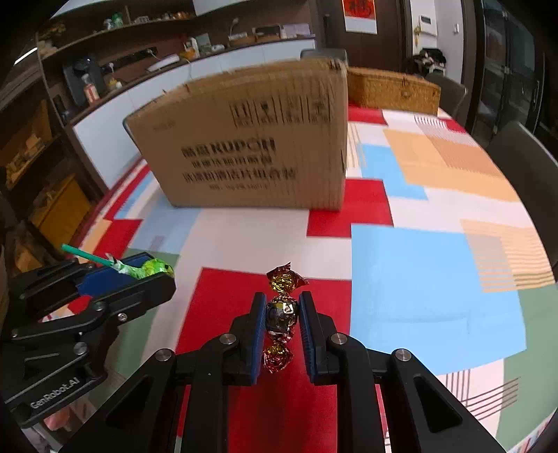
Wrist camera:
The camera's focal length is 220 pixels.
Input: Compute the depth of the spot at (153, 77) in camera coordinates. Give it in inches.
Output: 32.6
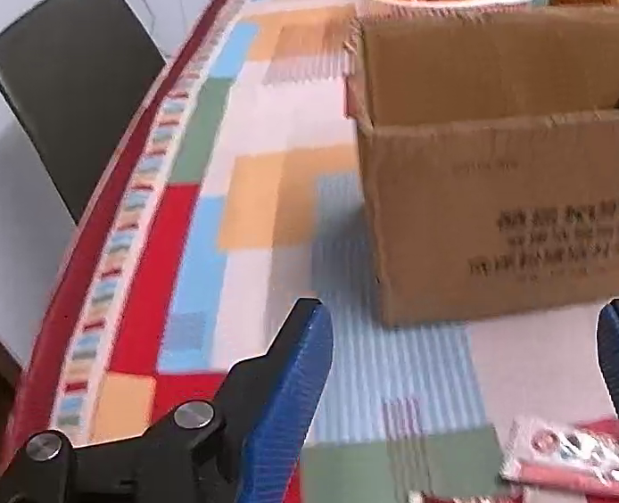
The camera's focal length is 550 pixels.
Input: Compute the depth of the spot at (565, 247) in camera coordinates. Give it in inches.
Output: 11.2
